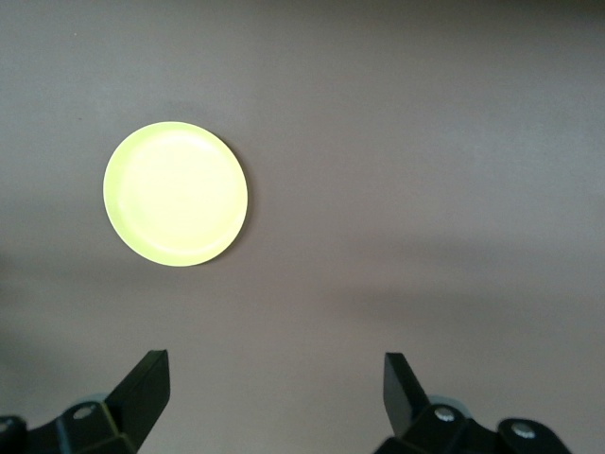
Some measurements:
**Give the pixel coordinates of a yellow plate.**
(175, 193)

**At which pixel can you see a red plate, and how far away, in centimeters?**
not in this picture

